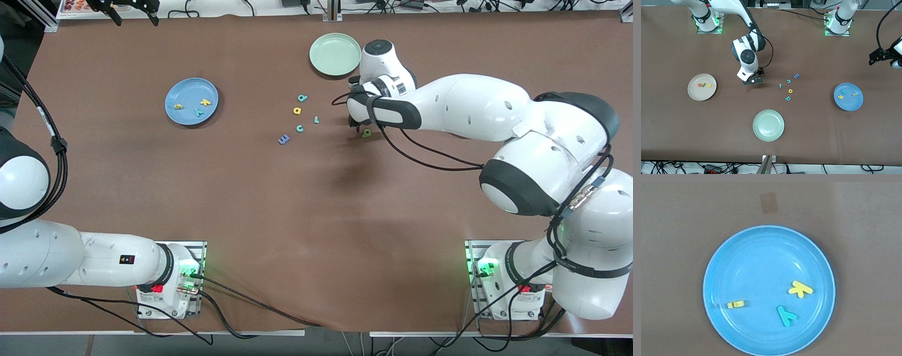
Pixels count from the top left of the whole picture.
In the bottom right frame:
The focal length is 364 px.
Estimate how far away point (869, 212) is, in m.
0.551
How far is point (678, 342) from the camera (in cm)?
57.3
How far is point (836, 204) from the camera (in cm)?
54.9
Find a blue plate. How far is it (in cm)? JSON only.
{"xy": [769, 292], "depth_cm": 55.9}
